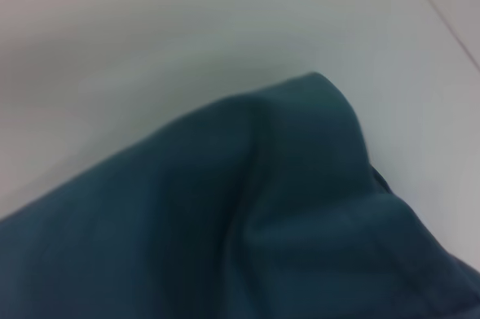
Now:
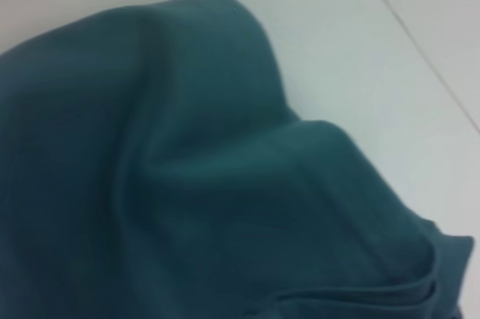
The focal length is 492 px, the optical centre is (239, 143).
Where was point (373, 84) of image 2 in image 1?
[461, 142]
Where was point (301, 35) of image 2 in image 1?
[393, 97]
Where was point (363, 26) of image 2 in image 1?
[454, 86]
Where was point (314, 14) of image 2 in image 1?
[407, 76]
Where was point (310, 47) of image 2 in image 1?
[400, 108]
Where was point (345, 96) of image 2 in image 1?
[433, 154]
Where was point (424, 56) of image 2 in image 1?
out of view
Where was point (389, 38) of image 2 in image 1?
out of view
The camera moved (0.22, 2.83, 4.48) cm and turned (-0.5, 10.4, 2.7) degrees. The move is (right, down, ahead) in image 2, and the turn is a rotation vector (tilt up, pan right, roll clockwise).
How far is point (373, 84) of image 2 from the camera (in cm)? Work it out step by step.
Same point in image 1: (461, 142)
Lens distortion: small
Corrected for the turn = (461, 142) rotated by (0.5, -10.4, -2.7) degrees = (360, 130)
Disparity in y = 130 - 84 = 46 px
Pixels from centre = 130 - 143 = -13 px
Depth = (focal length × move down - pixels from centre × move ahead) / disparity = (492 × 2.83 - (-13) × 4.48) / 46 = (1392.36 - (-58.24)) / 46 = 1450.6 / 46 = 31.5 cm
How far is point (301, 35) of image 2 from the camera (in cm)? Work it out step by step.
Same point in image 1: (393, 97)
Lens distortion: small
Corrected for the turn = (393, 97) rotated by (0.5, -10.4, -2.7) degrees = (297, 90)
Disparity in y = 90 - 35 = 55 px
Pixels from centre = 90 - 143 = -53 px
Depth = (focal length × move down - pixels from centre × move ahead) / disparity = (492 × 2.83 - (-53) × 4.48) / 55 = (1392.36 - (-237.44)) / 55 = 1629.8 / 55 = 29.6 cm
